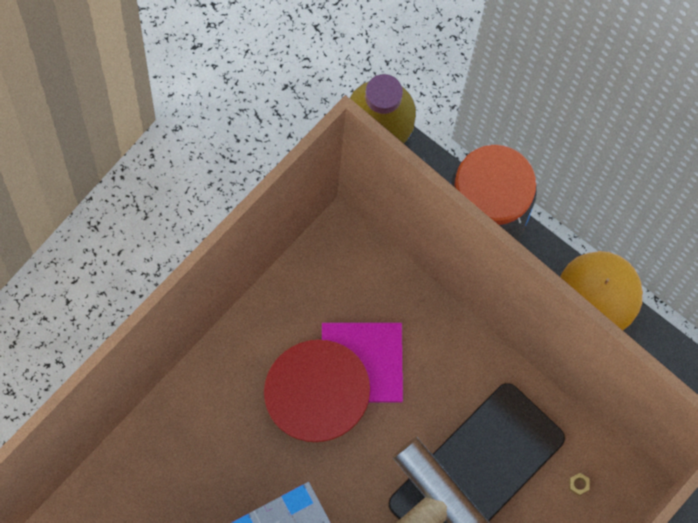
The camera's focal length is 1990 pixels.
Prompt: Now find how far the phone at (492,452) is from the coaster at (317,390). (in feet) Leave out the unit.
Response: 0.5

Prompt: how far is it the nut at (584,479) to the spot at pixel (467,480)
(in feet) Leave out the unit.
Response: 0.3

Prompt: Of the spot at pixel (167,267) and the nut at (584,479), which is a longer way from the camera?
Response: spot at pixel (167,267)

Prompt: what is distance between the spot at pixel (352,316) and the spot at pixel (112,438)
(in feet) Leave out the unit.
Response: 0.8

